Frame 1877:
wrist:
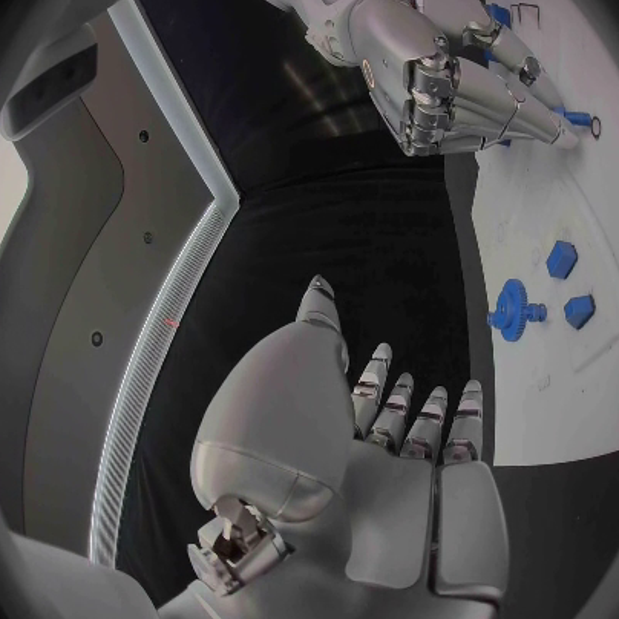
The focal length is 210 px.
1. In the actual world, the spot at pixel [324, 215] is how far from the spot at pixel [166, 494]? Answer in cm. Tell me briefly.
About 153.1 cm.
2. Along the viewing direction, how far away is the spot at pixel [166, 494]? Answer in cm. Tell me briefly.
Roughly 77.5 cm from the viewpoint.
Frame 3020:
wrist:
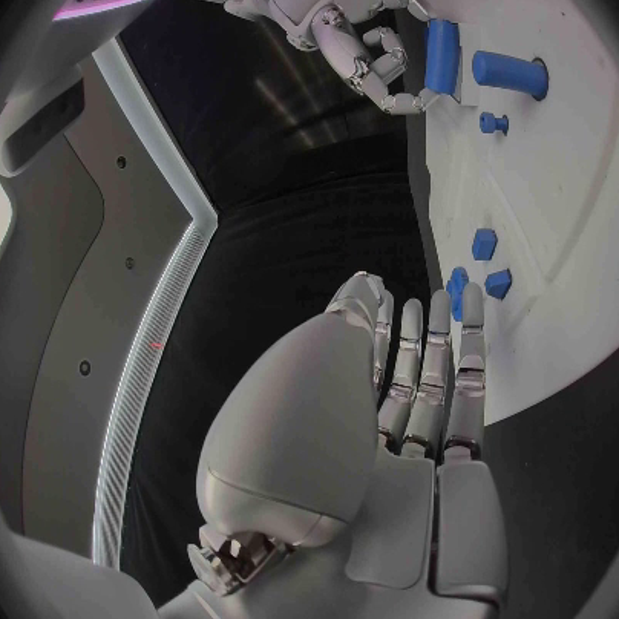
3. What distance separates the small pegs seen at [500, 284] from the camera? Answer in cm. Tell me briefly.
11.5 cm from the camera.
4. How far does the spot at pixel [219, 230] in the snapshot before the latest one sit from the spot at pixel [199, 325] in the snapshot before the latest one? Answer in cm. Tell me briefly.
That's roughly 75.7 cm.
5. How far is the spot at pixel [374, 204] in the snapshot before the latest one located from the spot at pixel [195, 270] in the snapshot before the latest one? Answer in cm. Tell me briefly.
The distance is about 134.2 cm.
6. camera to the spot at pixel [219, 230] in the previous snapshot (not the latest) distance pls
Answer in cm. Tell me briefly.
About 166.7 cm from the camera.
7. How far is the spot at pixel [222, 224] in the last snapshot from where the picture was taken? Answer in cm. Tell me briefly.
I'd estimate 179.8 cm.
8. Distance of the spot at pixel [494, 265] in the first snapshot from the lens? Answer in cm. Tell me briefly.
It's about 23.4 cm away.
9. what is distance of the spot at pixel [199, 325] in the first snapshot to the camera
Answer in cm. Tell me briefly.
It's roughly 124.3 cm from the lens.
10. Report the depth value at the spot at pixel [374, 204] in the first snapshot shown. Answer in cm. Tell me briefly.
Roughly 105.9 cm from the viewpoint.
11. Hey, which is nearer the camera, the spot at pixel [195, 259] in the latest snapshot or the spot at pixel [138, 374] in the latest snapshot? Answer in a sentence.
I'd say the spot at pixel [138, 374] in the latest snapshot.
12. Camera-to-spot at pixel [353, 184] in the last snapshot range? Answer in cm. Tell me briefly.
Somewhere near 126.7 cm.
